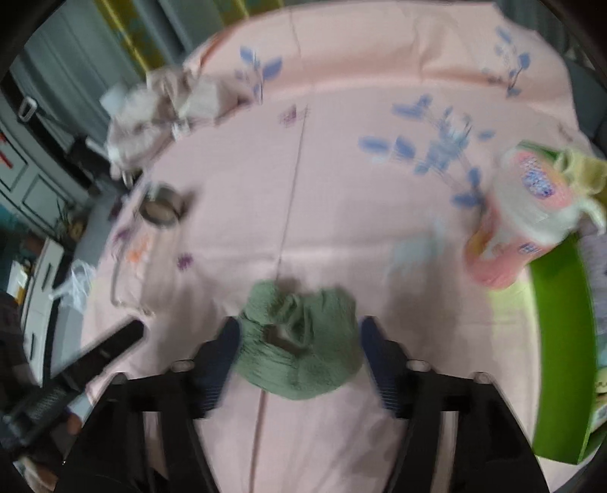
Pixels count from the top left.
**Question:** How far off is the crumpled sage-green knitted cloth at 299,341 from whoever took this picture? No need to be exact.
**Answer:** around 152 mm

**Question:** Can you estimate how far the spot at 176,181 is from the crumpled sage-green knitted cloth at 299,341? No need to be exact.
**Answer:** around 345 mm

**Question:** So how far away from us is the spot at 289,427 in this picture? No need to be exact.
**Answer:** around 147 mm

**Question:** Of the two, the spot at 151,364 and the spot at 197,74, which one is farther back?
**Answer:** the spot at 197,74

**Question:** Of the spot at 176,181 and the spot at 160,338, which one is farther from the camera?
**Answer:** the spot at 176,181

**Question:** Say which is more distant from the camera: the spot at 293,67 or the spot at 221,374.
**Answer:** the spot at 293,67

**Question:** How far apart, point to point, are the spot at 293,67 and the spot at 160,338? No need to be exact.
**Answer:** around 539 mm

